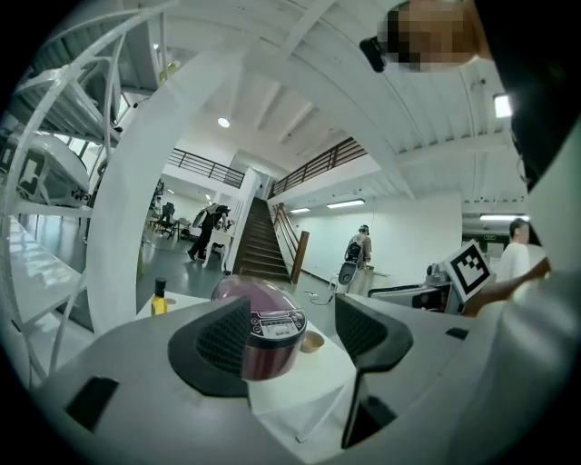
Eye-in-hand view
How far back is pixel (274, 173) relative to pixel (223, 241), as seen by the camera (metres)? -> 4.83
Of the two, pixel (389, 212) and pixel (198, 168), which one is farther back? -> pixel (198, 168)
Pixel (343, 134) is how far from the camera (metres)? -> 5.12
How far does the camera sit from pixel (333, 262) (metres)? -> 3.84
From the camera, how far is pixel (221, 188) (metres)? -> 5.74
